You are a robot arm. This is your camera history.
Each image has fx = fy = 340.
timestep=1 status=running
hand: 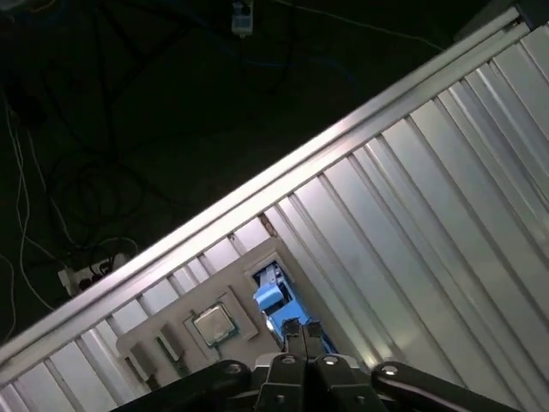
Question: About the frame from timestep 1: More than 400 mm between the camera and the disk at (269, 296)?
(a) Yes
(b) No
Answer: b

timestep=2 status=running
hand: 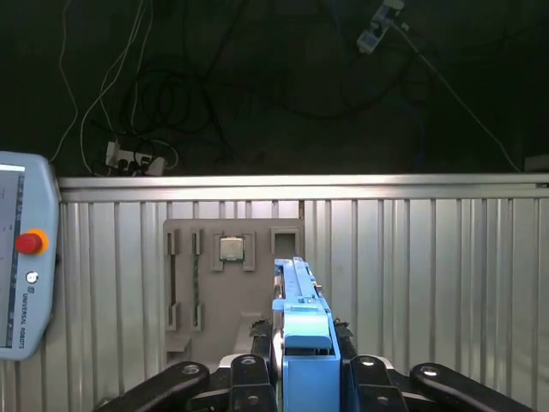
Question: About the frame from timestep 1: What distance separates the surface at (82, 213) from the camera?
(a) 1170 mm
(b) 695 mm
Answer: a

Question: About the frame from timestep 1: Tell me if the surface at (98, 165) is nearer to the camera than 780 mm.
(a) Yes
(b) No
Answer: b

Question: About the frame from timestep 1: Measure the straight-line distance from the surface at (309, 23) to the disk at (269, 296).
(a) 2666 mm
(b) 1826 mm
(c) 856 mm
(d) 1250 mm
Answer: d

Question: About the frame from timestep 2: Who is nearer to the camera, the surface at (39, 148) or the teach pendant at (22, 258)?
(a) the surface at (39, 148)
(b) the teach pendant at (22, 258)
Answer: b

